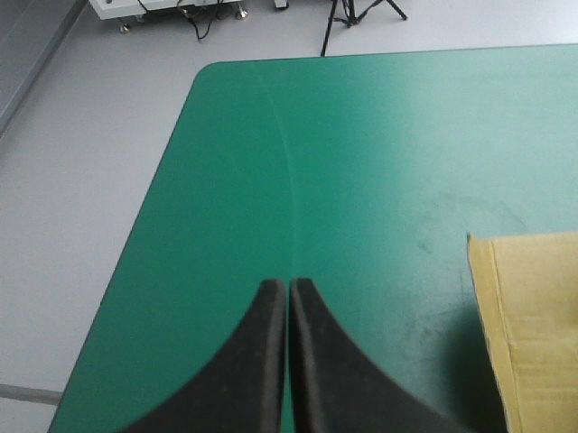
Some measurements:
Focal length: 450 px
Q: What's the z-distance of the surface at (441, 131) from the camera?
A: Around 498 millimeters
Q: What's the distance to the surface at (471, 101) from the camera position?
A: Around 511 millimeters
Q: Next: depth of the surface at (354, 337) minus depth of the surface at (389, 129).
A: Around -121 millimeters
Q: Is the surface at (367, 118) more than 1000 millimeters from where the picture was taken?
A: Nope
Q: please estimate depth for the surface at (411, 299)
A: Around 403 millimeters
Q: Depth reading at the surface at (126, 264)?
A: Around 488 millimeters
